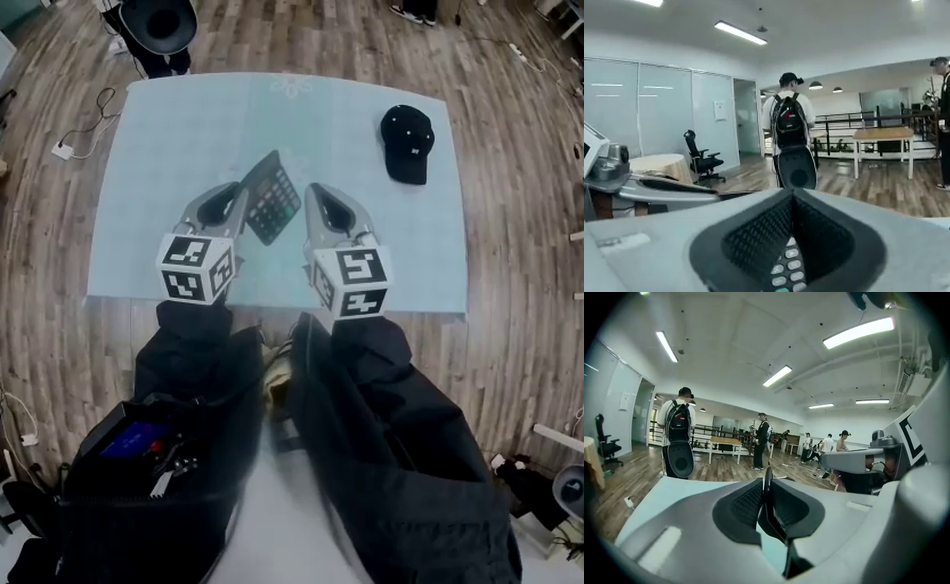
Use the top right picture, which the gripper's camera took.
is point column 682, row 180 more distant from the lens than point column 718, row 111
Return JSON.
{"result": false}

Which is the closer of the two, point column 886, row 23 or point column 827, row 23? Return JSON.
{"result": "point column 886, row 23"}

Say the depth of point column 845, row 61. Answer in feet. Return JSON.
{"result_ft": 10}

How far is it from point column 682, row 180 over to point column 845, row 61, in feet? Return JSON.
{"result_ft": 13}

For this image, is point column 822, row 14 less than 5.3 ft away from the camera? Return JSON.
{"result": false}

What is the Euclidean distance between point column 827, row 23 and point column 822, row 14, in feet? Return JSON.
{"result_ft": 1}

